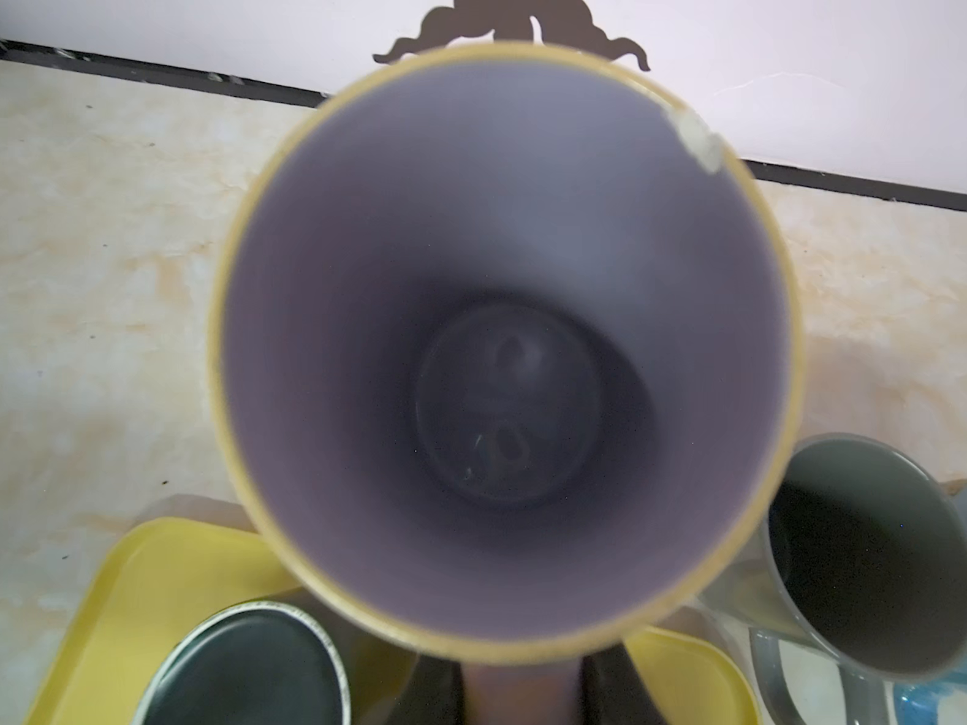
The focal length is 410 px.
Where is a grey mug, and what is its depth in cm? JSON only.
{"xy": [853, 578], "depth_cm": 20.4}
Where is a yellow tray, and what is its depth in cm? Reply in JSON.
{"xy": [184, 568], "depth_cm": 25.1}
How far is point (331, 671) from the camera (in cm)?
15.3
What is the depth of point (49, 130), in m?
0.39
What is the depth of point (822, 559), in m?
0.23
